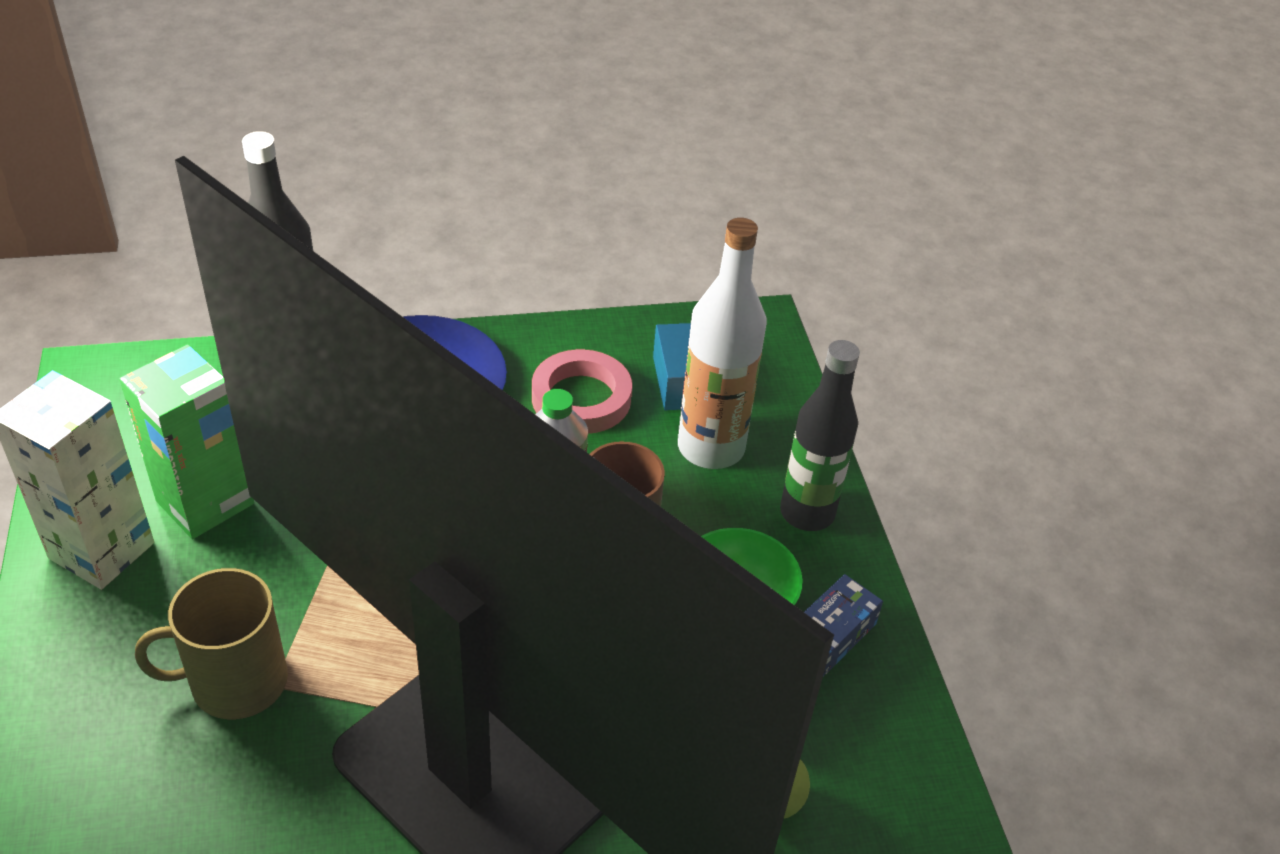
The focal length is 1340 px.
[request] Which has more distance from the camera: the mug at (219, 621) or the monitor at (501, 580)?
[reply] The mug is farther.
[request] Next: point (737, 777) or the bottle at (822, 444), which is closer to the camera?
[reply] The closer one is point (737, 777).
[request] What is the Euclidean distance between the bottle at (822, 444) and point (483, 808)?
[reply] 1.6 feet or so.
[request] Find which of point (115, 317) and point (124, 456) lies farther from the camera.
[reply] It would be point (115, 317).
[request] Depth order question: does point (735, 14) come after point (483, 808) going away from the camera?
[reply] Yes.
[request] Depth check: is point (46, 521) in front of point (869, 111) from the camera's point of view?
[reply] Yes.
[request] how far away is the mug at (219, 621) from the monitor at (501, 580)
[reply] That's roughly 1.4 feet.
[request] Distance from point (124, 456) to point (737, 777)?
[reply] Straight line: 2.3 feet.
